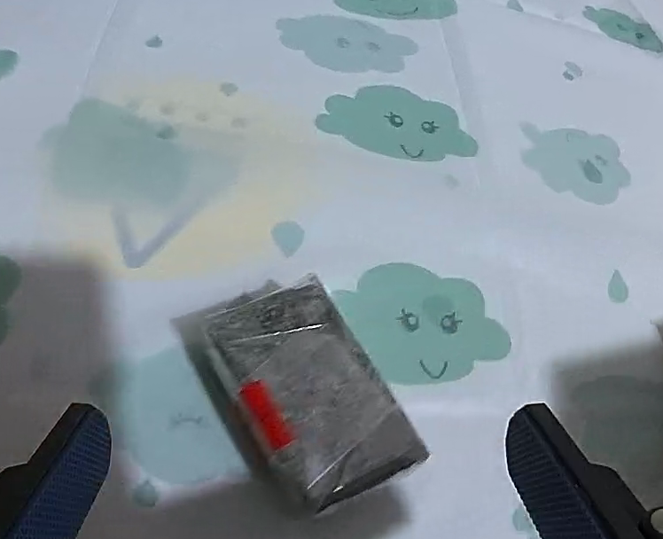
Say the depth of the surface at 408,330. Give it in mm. 180 millimetres
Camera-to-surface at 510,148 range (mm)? 230 millimetres
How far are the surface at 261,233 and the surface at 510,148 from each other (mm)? 120 millimetres
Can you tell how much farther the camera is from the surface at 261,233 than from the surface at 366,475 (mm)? 58 millimetres
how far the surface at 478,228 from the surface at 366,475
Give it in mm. 112 millimetres
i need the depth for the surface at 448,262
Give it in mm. 196 millimetres
